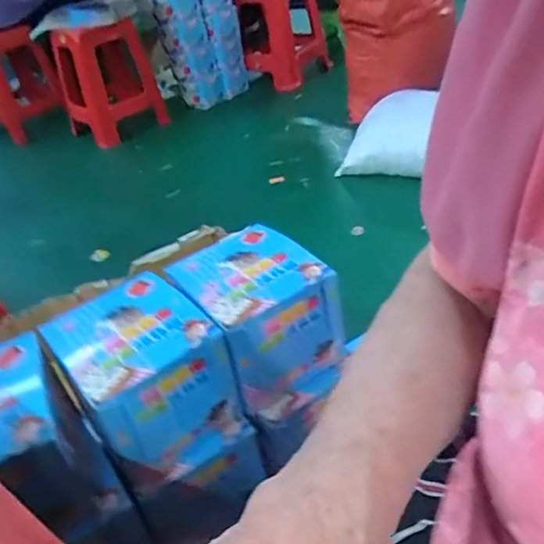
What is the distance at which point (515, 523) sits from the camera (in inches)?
9.63

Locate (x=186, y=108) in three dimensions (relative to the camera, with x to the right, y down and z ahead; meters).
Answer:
(-0.369, -0.706, 2.397)

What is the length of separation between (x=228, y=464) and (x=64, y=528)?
180 millimetres

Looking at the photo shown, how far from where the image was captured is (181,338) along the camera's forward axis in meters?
0.568

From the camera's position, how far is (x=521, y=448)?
23.9 centimetres

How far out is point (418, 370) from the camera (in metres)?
0.269

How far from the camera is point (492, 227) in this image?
0.251m

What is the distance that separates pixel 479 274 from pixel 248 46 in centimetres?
246.6

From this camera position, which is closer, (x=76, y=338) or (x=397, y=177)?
(x=76, y=338)

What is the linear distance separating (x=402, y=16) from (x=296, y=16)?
3.025 feet

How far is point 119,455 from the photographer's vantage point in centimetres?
55.9

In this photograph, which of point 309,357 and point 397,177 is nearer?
point 309,357

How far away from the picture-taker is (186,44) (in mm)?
2367

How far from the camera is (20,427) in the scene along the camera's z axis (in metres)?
0.504

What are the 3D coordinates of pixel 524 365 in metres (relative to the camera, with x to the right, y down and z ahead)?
(0.110, 0.040, 0.241)

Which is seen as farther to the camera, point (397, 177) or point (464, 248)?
point (397, 177)

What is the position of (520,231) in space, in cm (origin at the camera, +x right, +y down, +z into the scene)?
(10.9, -1.8, 24.3)

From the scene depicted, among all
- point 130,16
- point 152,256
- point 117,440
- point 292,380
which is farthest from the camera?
point 130,16

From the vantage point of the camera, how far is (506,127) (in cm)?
23.6

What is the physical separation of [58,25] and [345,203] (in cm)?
117.5

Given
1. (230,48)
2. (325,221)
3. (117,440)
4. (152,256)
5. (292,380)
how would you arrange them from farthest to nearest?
(230,48) > (325,221) > (152,256) > (292,380) > (117,440)

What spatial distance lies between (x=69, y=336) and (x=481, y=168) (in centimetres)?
48.1

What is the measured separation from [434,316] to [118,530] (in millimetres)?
473
